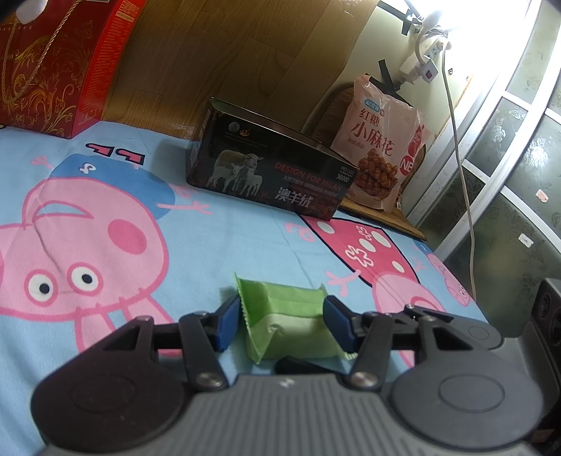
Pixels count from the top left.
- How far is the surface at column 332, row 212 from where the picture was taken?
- 0.356 metres
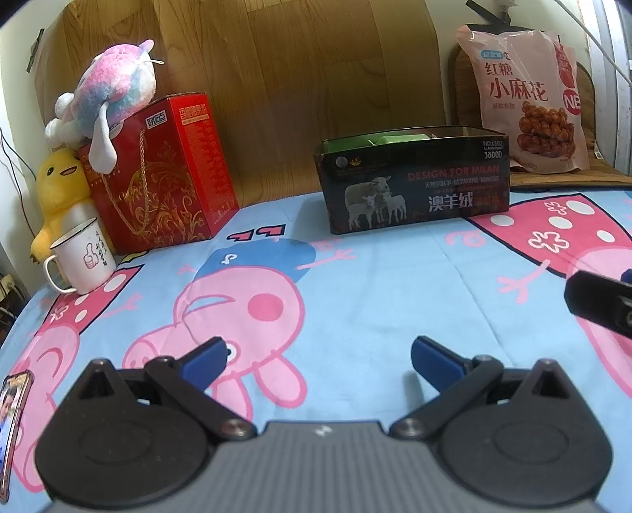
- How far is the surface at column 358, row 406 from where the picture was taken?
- 0.140 metres
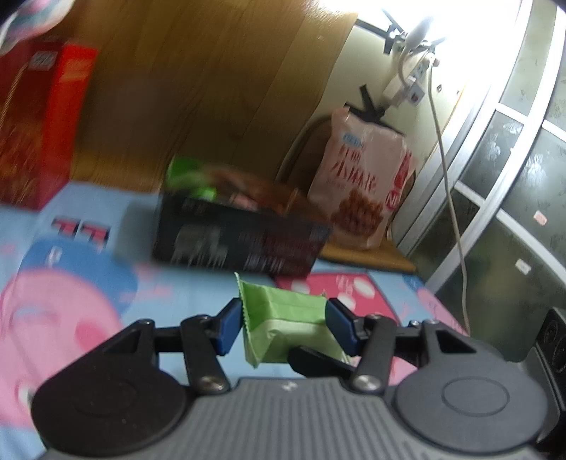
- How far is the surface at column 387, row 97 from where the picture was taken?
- 0.444 metres
